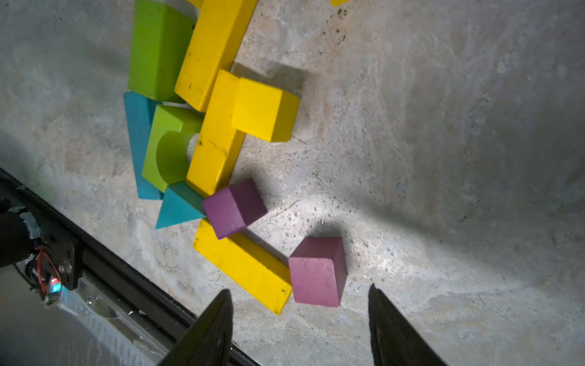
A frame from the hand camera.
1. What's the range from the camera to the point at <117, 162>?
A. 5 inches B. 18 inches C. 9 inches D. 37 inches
C
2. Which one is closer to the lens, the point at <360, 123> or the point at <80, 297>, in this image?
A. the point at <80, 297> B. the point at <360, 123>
B
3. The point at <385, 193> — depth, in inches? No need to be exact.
6 inches
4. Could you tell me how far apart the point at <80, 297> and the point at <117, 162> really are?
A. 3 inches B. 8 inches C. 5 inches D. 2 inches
B
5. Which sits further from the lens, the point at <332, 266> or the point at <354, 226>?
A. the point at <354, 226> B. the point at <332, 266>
A
